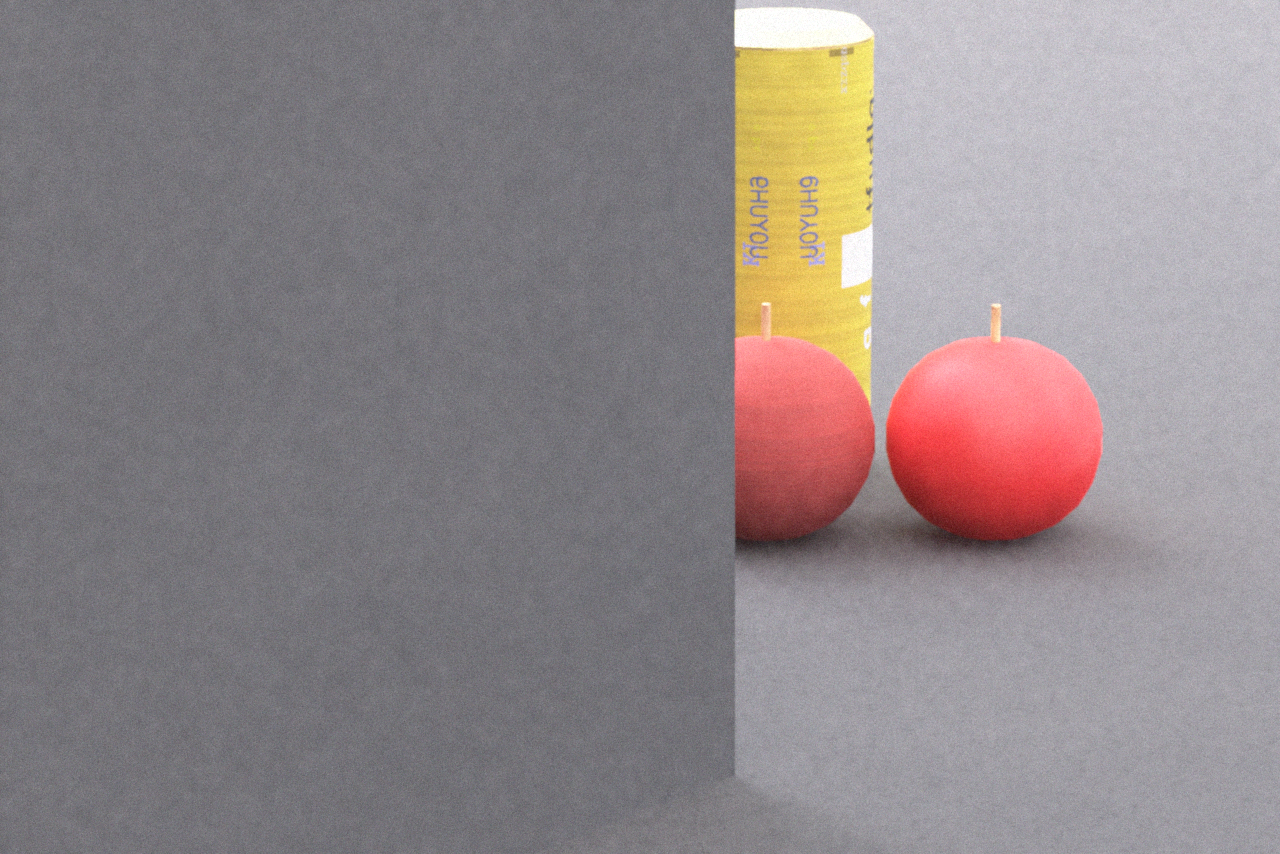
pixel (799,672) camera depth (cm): 97.7
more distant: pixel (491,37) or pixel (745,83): pixel (745,83)
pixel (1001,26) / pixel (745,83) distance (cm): 92.2
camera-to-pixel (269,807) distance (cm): 79.0
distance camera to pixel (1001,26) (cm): 201.5
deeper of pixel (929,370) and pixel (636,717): pixel (929,370)
